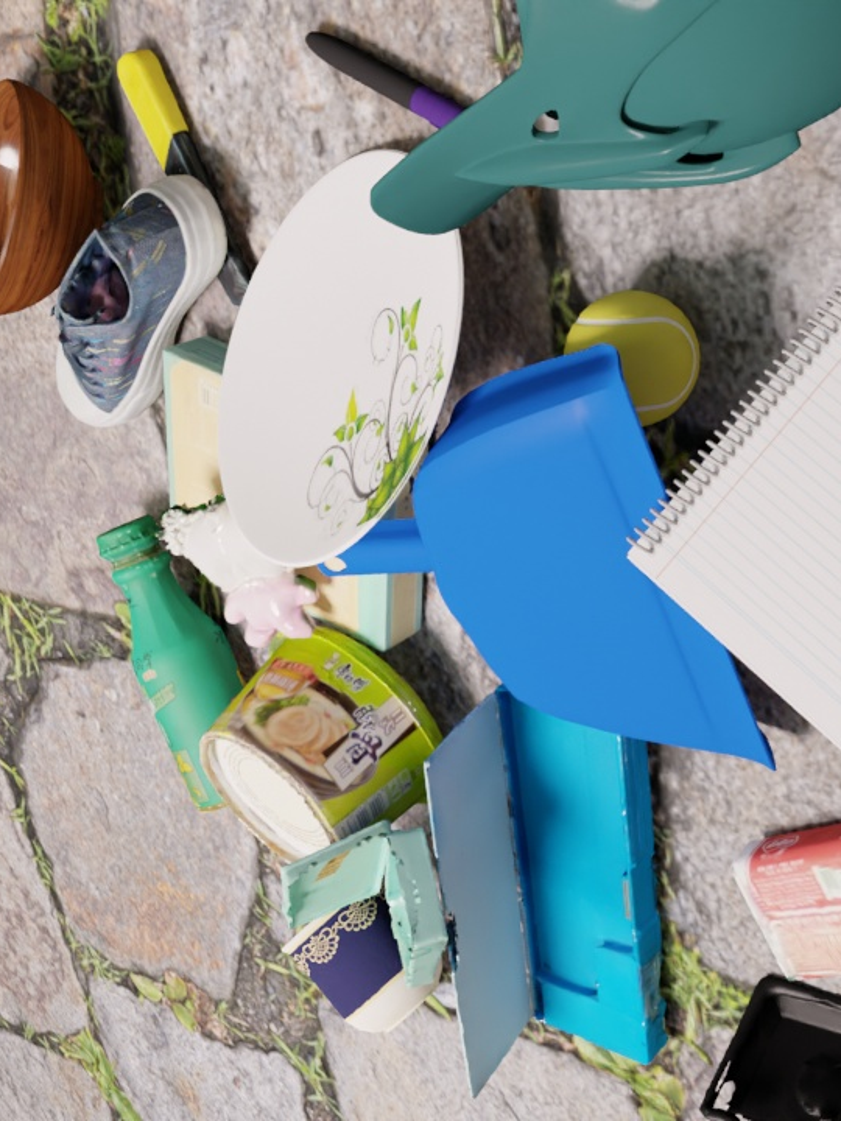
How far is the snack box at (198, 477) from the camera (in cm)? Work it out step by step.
Edges: (163, 352), (406, 640)
Actual span across the view ≈ 23.5 cm
Apparent span = √((406 − 163)² + (640 − 352)²) = 377 px
Focal length ≈ 1430 px
Depth = focal length × actual span ÷ apparent span = 1430 × 23.5 ÷ 377 = 89.1 cm
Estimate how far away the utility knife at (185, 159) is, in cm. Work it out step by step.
Edges: (125, 52), (244, 293)
Actual span across the view ≈ 16.2 cm
Apparent span = √((244 − 125)² + (293 − 52)²) = 269 px
Depth = focal length × actual span ÷ apparent span = 1430 × 16.2 ÷ 269 = 86.1 cm
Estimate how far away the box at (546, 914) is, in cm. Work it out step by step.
Edges: (507, 691), (560, 1030)
Actual span across the view ≈ 20.0 cm
Apparent span = √((560 − 507)² + (1030 − 691)²) = 343 px
Depth = focal length × actual span ÷ apparent span = 1430 × 20.0 ÷ 343 = 83.4 cm
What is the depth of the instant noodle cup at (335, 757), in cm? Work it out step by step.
Edges: (245, 825), (397, 673)
Actual span across the view ≈ 13.5 cm
Apparent span = √((397 − 245)² + (825 − 673)²) = 215 px
Depth = focal length × actual span ÷ apparent span = 1430 × 13.5 ÷ 215 = 89.8 cm
